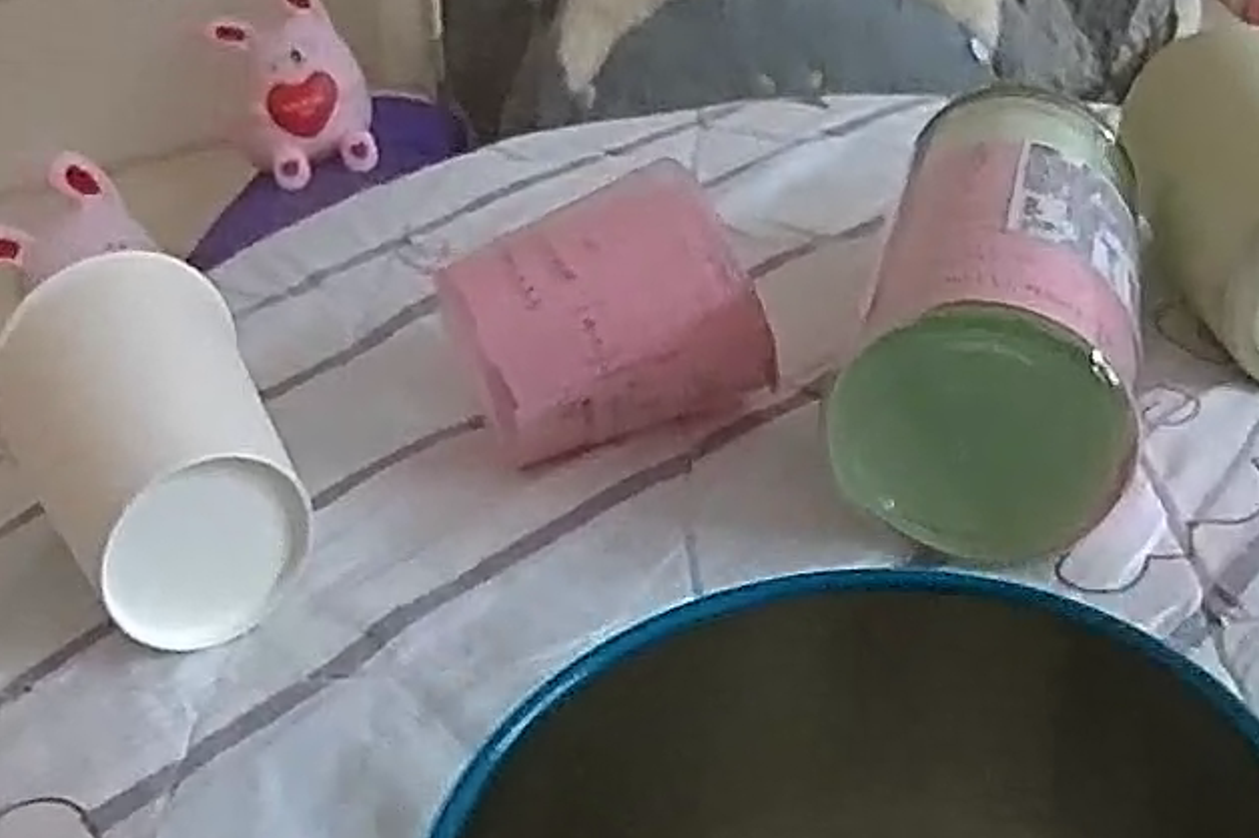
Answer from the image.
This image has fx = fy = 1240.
Tallying items from right to left across the image, does the white cup @ (x=123, y=401) get tallied before the pink cup @ (x=612, y=319)? Return JSON. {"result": "no"}
Facing the same way as the lens, would the white cup @ (x=123, y=401) be off to your right or left? Return JSON. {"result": "left"}
